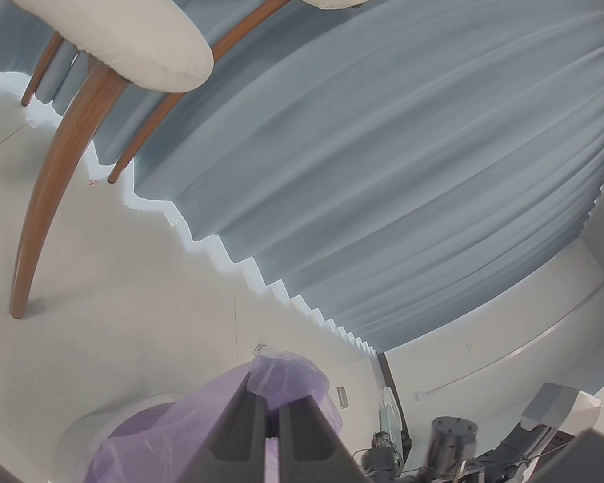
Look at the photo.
Q1. Find the depth of the spot at pixel (x=122, y=282).
[1] 16 inches [2] 37 inches [3] 55 inches [4] 24 inches
A1. 1

Q2. Distance, the spot at pixel (x=64, y=370) to the spot at pixel (x=222, y=101)?
[1] 24 inches [2] 40 inches
A2. 1

Q3. Checking: how far is the spot at pixel (x=251, y=285) from my camera right now?
[1] 64 inches [2] 35 inches
A3. 2

Q4. When you look at this photo, can you tell me which of the two, the spot at pixel (x=229, y=325) or the spot at pixel (x=222, y=101), is positioned farther away from the camera that took it?
[1] the spot at pixel (x=222, y=101) [2] the spot at pixel (x=229, y=325)
A4. 2

Q5. Which has the larger distance to the camera, the spot at pixel (x=64, y=370) or the spot at pixel (x=201, y=289)?
[1] the spot at pixel (x=64, y=370) [2] the spot at pixel (x=201, y=289)
A5. 2

Q6. Can you estimate how far the spot at pixel (x=120, y=118) is from the spot at pixel (x=122, y=282)?
[1] 15 inches [2] 6 inches [3] 9 inches [4] 3 inches
A6. 1

